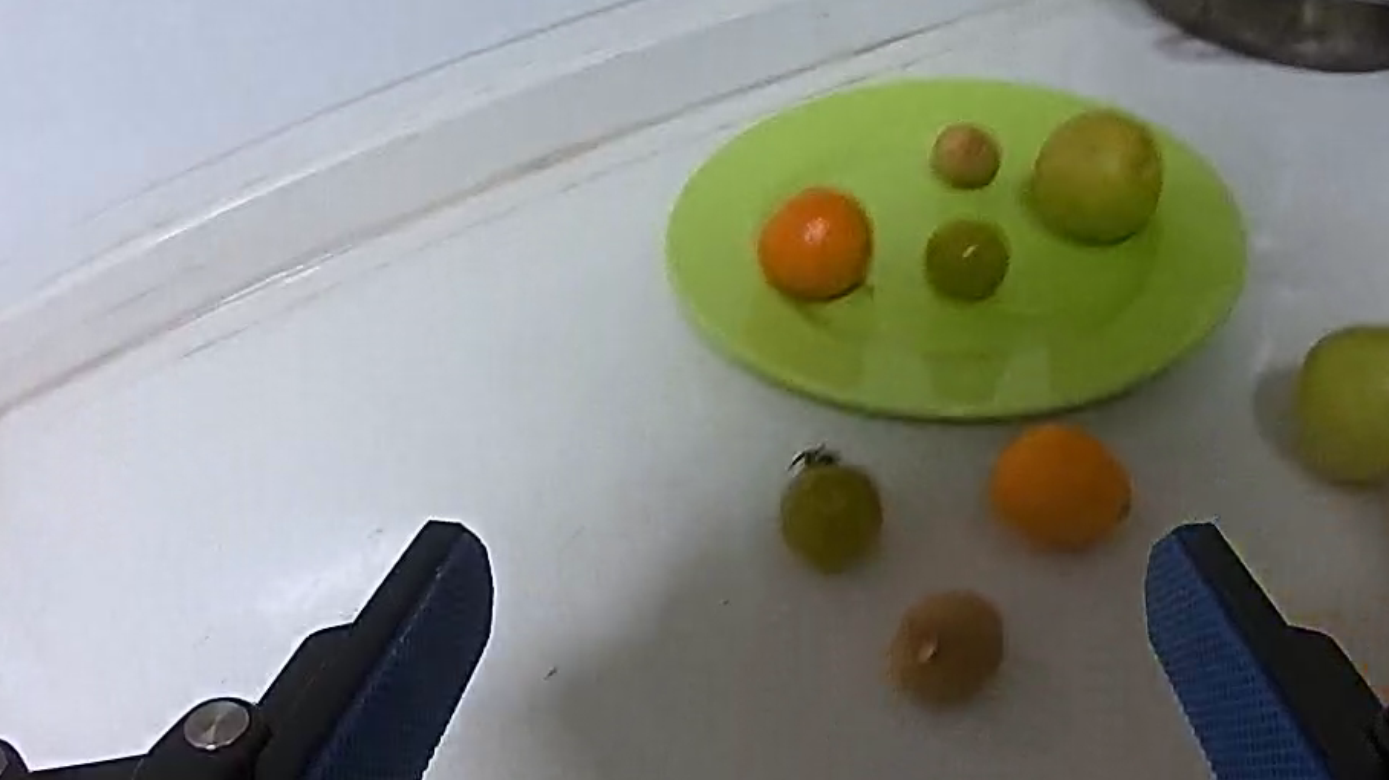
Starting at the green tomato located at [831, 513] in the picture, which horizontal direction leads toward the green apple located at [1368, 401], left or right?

right

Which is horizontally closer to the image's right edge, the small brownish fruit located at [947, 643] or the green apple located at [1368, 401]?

the green apple

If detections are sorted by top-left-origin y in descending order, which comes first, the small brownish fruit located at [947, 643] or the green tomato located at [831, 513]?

the small brownish fruit

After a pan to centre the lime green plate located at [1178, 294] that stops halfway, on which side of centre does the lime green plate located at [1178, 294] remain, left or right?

right

